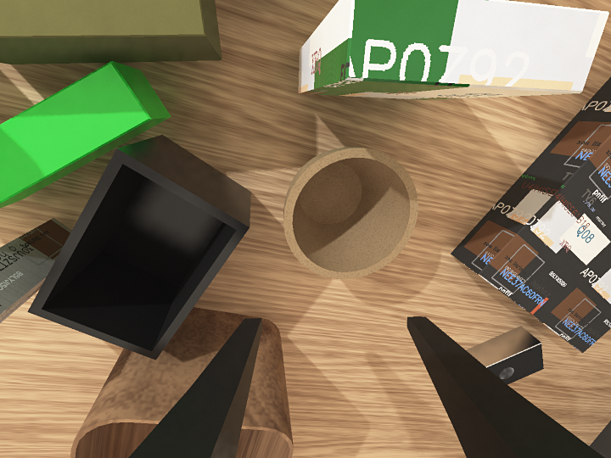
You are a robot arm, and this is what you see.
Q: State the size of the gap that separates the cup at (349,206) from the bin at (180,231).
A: ~18 mm
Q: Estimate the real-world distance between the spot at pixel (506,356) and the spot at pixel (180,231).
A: ~310 mm
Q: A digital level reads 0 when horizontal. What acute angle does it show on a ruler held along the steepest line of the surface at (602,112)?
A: ~90 degrees
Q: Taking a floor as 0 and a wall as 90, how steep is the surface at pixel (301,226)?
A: ~76 degrees
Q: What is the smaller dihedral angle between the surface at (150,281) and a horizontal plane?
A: ~90 degrees
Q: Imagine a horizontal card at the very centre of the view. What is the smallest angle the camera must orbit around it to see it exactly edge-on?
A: ~66 degrees
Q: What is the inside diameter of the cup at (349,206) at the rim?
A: ~68 mm
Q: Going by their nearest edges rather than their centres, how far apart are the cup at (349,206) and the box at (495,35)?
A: ~26 mm
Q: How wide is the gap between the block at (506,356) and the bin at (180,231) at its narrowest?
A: ~262 mm
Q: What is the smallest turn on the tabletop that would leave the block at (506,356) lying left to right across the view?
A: ~22 degrees
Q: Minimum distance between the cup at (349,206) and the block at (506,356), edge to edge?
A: ~186 mm
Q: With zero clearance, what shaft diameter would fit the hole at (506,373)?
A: ~15 mm
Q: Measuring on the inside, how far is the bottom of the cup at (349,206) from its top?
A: ~52 mm
